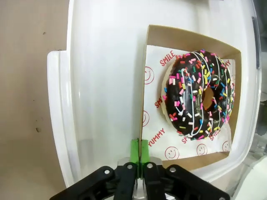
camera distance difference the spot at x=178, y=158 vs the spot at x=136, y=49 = 3.3 centimeters
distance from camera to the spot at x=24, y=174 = 12.8 centimeters
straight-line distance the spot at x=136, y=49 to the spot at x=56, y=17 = 8.4 centimeters
